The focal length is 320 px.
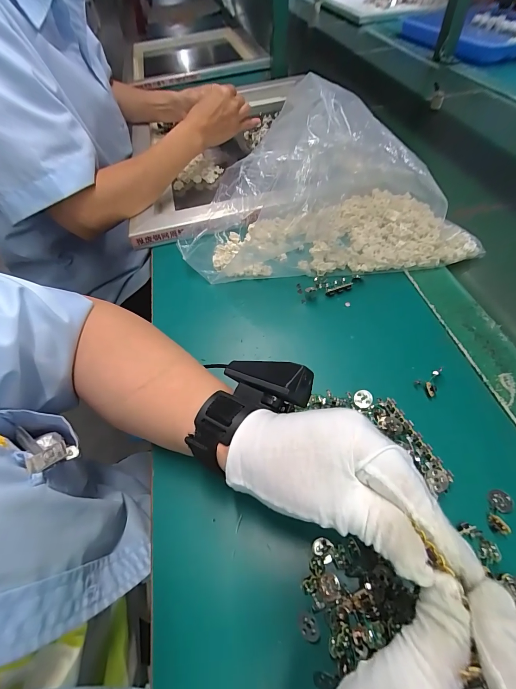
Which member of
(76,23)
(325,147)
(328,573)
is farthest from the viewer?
(76,23)

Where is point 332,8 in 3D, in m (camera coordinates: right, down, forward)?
(0.317, -1.422, 1.336)

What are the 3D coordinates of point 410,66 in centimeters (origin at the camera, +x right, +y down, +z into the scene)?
(48.4, -88.4, 100.5)

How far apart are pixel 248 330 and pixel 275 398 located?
21.2 centimetres

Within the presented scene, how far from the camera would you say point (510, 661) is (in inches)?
4.24

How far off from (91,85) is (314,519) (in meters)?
0.660

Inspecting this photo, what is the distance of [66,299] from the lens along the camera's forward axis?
0.292 m

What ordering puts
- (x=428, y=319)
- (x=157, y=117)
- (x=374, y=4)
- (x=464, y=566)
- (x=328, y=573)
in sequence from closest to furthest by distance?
(x=464, y=566) < (x=328, y=573) < (x=428, y=319) < (x=157, y=117) < (x=374, y=4)

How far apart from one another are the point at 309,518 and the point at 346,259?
12.11 inches

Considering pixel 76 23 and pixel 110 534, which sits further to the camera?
pixel 76 23

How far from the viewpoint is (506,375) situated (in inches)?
11.39

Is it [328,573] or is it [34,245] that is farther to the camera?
[34,245]

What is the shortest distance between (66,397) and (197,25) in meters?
1.635

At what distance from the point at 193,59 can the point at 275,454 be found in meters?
1.603

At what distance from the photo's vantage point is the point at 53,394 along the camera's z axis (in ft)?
0.870

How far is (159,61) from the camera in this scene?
3.991ft

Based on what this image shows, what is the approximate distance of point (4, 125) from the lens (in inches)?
13.47

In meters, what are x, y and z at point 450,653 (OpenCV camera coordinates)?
(0.074, 0.118, 0.121)

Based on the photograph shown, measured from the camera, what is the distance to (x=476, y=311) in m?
0.336

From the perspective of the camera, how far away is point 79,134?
0.395 m

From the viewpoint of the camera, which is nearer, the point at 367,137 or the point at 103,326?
the point at 103,326

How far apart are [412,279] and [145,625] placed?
442 millimetres

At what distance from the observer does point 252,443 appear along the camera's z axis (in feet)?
0.602
